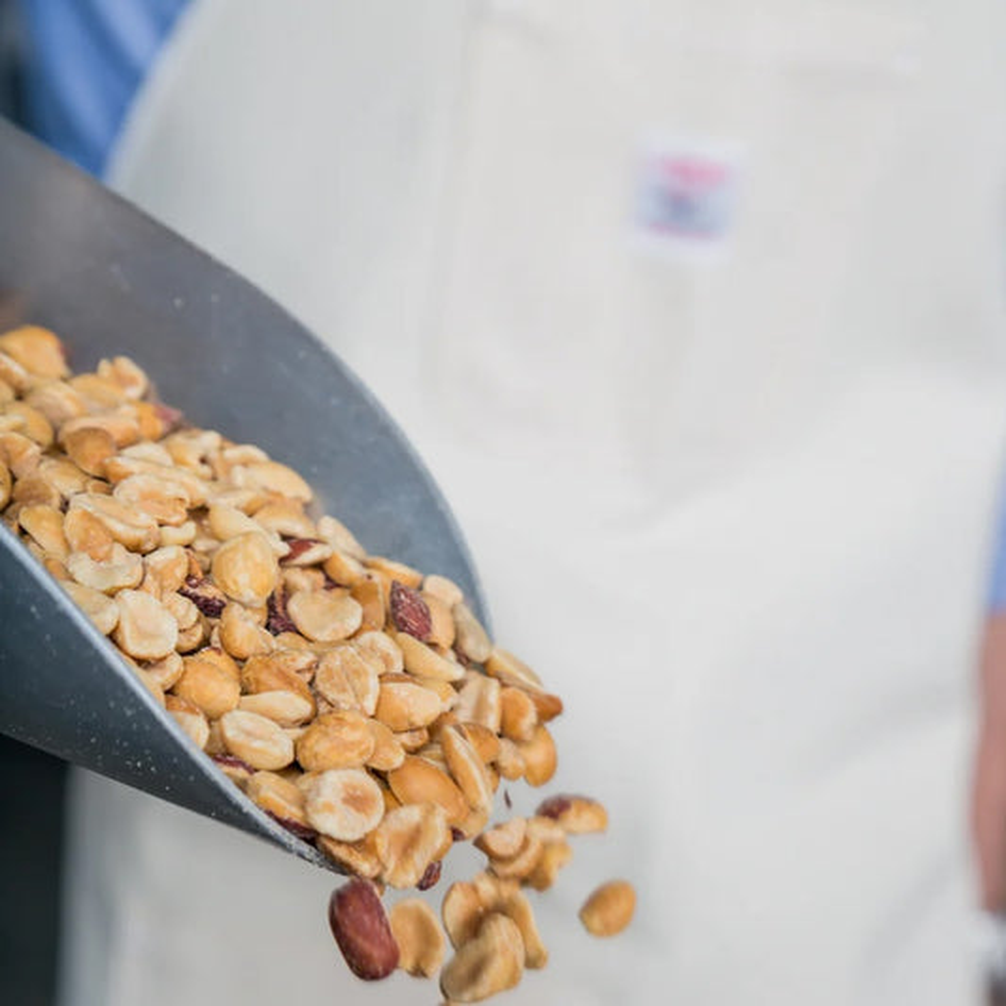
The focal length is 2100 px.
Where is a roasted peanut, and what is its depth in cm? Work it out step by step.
Position in the image: (486, 961)
Edge pixels: (452, 997), (518, 929)
Apparent size = √((518 - 452)² + (997 - 929)²) = 95 px
Real size ≈ 1.5 cm
Distance from the camera = focal length × real size / apparent size = 2100 × 1.5 / 95 = 33.2 cm
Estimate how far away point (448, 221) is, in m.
0.42
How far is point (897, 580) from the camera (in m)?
0.44
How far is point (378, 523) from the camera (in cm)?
36.9
